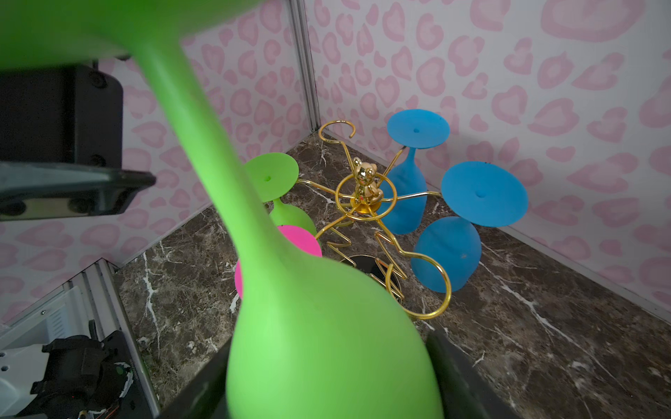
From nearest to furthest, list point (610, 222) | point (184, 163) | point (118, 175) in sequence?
point (118, 175) → point (610, 222) → point (184, 163)

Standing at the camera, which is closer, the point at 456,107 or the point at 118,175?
the point at 118,175

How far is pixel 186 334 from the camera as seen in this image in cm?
47.2

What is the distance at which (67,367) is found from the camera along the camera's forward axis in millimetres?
328

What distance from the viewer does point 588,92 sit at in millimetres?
358

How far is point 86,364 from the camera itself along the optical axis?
0.344 m

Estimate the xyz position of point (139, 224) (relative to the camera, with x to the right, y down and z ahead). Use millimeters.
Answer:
(-529, 37, 632)

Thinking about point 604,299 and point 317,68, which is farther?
point 317,68

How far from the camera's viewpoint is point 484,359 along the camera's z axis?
0.403 metres

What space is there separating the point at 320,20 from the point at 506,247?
0.695 meters

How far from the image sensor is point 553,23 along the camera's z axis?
346mm

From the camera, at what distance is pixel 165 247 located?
0.603m

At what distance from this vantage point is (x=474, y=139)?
517 millimetres

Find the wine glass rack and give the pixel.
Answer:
(363, 209)

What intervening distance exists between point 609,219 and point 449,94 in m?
0.359

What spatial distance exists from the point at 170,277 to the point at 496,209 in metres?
0.650

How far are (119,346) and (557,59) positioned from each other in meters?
0.898

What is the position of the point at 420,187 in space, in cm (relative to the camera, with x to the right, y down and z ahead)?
(12.4, -3.0, 34.8)
